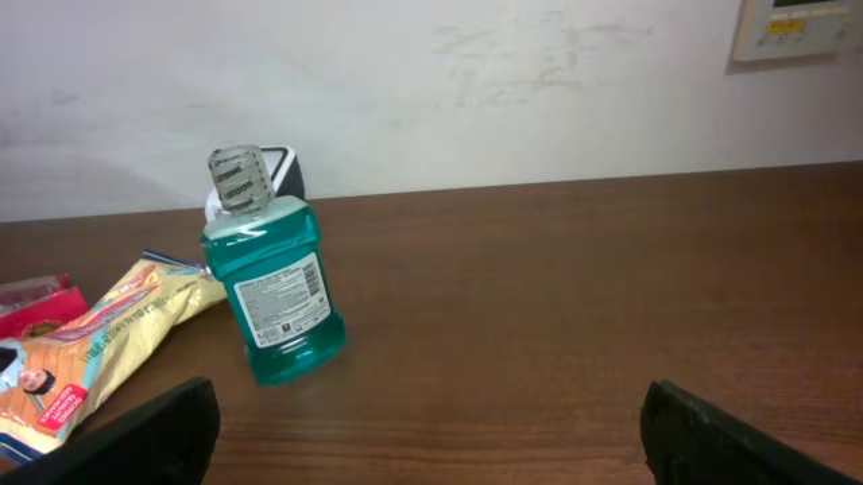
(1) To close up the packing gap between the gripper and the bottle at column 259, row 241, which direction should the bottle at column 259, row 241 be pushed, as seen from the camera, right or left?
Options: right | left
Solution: right
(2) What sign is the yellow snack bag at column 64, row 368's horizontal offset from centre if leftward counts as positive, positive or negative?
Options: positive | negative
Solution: positive
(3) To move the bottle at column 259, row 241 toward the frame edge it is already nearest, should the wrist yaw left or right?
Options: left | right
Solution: right
